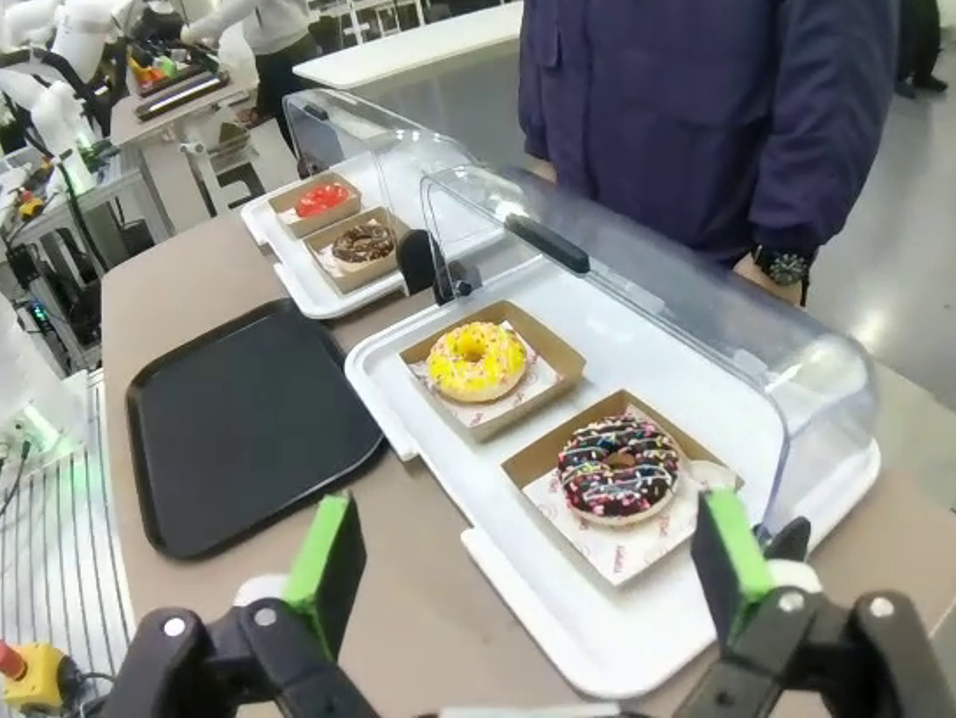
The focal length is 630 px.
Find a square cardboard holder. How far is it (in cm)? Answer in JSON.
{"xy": [555, 368], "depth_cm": 59.6}
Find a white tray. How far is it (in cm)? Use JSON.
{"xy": [617, 643], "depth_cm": 37.7}
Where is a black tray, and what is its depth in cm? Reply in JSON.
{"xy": [251, 424], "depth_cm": 61.7}
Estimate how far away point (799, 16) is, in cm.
48.0
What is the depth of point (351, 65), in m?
1.924
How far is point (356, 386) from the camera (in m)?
0.606
